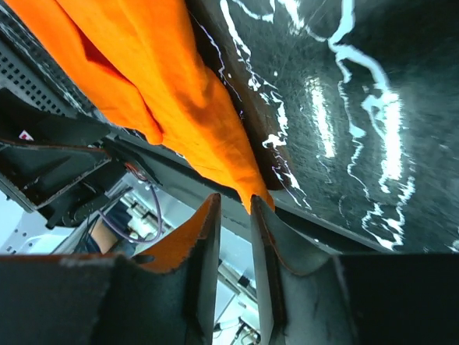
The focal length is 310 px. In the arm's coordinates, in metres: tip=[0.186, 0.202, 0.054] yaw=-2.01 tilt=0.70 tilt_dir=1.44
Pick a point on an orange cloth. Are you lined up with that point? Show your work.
Orange cloth: pixel (114, 28)
Where the gripper would land if lowered straight down: (288, 136)
Gap right in the image ≈ -0.106 m
Gap up in the image ≈ 0.031 m
Image right, in the arm's axes = (cos(yaw), sin(yaw)) = (cos(-2.01), sin(-2.01)) = (-0.425, -0.905)
Image up, in the arm's axes = (-sin(yaw), cos(yaw)) = (0.905, -0.425)
Move = gap right × image right + gap up × image up = -0.106 × (-0.425, -0.905) + 0.031 × (0.905, -0.425) = (0.073, 0.083) m
New position = tip + move = (0.186, 0.202) + (0.073, 0.083) = (0.259, 0.285) m
Distance to move = √(0.073² + 0.083²) = 0.111 m
Lined up (within 0.02 m)? 0.111 ≥ 0.02, so no
